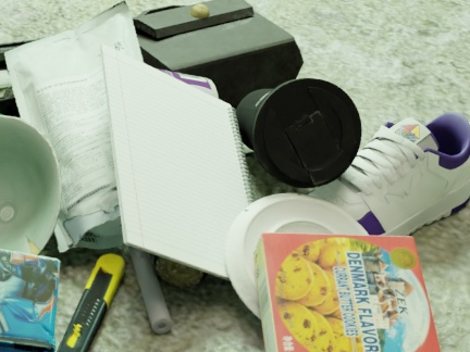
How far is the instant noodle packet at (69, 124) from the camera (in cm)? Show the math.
Edges: (66, 31), (120, 246)
Physical size parallel to the image plane ≈ 23.0 cm
Size in pixels = √((120 - 66)² + (246 - 31)²) = 222 px
Focal length ≈ 1000 px
Depth = focal length · physical size / size in pixels = 1000 · 23.0 / 222 = 103.6 cm
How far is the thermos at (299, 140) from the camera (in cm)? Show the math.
Edges: (240, 132), (361, 132)
Physical size parallel to the image plane ≈ 12.8 cm
Size in pixels = 361 - 240 = 121 px
Depth = focal length · physical size / size in pixels = 1000 · 12.8 / 121 = 105.8 cm
